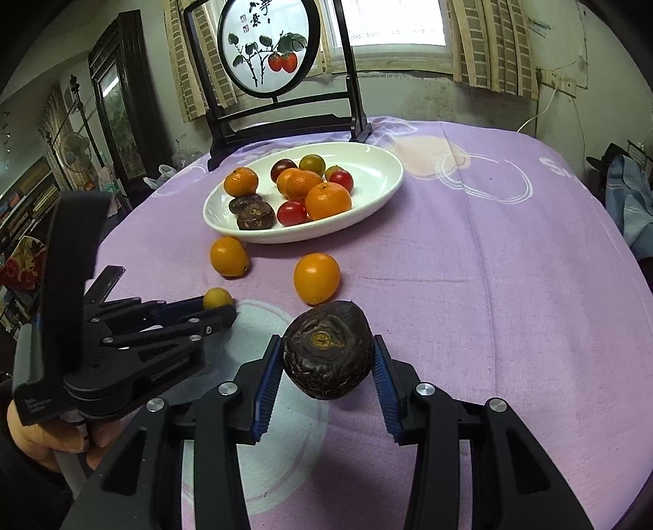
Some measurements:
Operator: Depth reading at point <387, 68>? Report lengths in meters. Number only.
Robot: 0.775
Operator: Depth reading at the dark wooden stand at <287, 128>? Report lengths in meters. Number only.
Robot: 0.486
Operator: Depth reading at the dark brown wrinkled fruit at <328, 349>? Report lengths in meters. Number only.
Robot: 0.104
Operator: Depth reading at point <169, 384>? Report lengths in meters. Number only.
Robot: 0.094
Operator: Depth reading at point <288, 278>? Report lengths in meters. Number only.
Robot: 0.222
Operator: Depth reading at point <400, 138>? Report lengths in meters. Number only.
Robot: 0.414
